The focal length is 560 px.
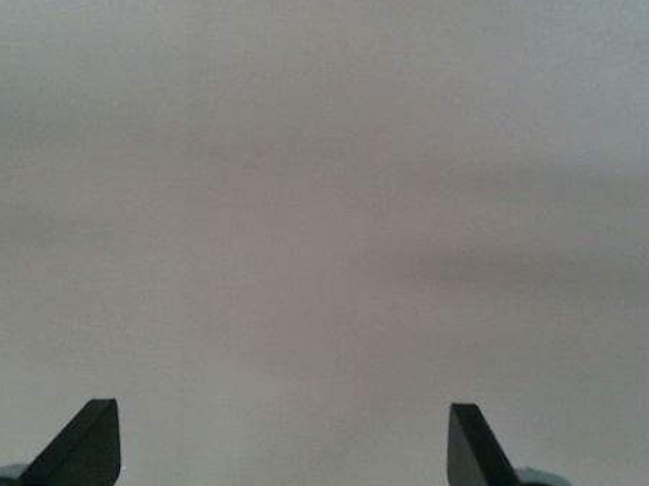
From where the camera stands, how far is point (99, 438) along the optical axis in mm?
139

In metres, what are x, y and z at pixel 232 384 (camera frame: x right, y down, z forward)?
(-0.104, 0.160, 0.646)

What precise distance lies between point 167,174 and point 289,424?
1.056 ft

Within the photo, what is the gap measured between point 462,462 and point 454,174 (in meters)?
0.45

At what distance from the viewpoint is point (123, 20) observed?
1.658 ft

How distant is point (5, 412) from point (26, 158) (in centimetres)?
31.1

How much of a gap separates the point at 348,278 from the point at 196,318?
0.17 m

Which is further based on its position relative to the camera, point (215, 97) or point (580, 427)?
point (580, 427)

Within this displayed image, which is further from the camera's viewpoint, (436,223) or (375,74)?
(436,223)

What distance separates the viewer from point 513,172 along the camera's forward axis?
0.56 m

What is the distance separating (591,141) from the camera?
546 mm

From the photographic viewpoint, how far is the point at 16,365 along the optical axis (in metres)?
0.64

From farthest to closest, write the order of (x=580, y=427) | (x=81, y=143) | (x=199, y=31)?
1. (x=580, y=427)
2. (x=81, y=143)
3. (x=199, y=31)

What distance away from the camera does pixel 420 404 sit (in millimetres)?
656

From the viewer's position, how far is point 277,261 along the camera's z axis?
0.59m

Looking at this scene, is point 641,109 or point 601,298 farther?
point 601,298

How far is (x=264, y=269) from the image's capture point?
23.43 inches

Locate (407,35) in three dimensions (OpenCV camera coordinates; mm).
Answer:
(78, -194, 511)

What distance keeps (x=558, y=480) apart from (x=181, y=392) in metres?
0.47

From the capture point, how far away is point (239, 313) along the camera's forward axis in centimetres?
61.3

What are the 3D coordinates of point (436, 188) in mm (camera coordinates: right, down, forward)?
(113, -55, 564)

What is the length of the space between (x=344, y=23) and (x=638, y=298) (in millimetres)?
429

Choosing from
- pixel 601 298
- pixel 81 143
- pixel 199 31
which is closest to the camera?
pixel 199 31
